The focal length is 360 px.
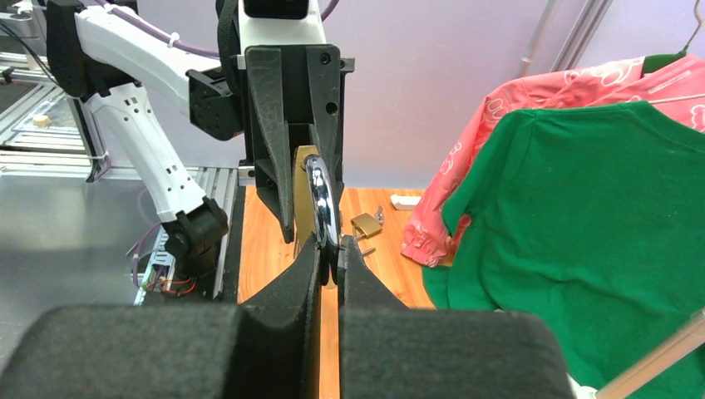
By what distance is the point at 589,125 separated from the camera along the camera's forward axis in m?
0.451

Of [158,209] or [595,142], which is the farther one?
[158,209]

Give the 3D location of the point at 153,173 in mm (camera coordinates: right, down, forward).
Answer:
(-276, -34, 501)

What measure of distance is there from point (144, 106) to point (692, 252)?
2.484 feet

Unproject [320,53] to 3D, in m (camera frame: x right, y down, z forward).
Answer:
(-0.018, -0.092, 0.229)

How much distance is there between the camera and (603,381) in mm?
564

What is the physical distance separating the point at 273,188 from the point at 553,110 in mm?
399

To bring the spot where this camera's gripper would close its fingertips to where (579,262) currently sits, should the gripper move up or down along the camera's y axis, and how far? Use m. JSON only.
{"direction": "down", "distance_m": 0.081}

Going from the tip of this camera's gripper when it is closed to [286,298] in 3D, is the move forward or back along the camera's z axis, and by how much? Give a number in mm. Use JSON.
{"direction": "back", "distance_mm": 66}

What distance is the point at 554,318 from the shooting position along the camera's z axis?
23.18 inches

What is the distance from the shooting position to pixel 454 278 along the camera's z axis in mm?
655

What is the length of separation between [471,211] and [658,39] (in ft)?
1.688

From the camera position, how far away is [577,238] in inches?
21.03

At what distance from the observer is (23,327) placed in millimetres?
511

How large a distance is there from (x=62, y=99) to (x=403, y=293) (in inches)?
41.73

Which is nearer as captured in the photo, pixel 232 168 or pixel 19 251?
pixel 19 251

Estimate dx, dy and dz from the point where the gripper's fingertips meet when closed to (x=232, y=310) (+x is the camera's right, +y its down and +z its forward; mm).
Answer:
(-6, -8, -113)

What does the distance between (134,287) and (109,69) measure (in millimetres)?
346

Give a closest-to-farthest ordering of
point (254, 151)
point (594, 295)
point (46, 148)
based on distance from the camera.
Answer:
point (254, 151) < point (594, 295) < point (46, 148)

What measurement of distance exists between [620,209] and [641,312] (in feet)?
0.548

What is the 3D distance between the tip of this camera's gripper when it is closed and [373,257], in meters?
0.591

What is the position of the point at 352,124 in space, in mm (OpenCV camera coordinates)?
(7, -172, 840)

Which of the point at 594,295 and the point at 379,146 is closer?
the point at 594,295

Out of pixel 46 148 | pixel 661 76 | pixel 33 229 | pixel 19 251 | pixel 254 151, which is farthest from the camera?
pixel 46 148

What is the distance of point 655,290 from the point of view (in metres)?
0.501

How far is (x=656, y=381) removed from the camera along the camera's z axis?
1.729 feet

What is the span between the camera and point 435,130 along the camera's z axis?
88.9 centimetres
